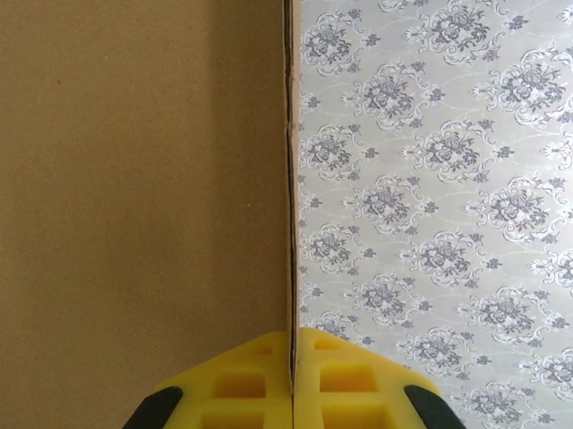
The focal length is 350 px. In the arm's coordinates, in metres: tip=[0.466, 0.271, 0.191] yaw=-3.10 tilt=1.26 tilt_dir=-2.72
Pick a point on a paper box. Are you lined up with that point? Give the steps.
Paper box: pixel (144, 179)
Going straight down, the gripper lands at: (24, 308)
Offset right in the picture ≈ 0.012 m
Offset up in the picture ≈ 0.047 m
Picture right, in the arm's axes = (cos(yaw), sin(yaw)) = (cos(-3.10), sin(-3.10)) = (-0.999, -0.042)
Picture up, in the arm's axes = (-sin(yaw), cos(yaw)) = (0.042, -0.999)
Move = offset right * picture right + offset up * picture up = 0.012 * (-0.999, -0.042) + 0.047 * (0.042, -0.999) = (-0.010, -0.047) m
New position = tip + move = (0.466, 0.271) + (-0.010, -0.047) = (0.456, 0.224) m
Length of the move = sqrt((-0.010)^2 + (-0.047)^2) = 0.048 m
Lined up (within 0.02 m)? 0.048 >= 0.02, so no
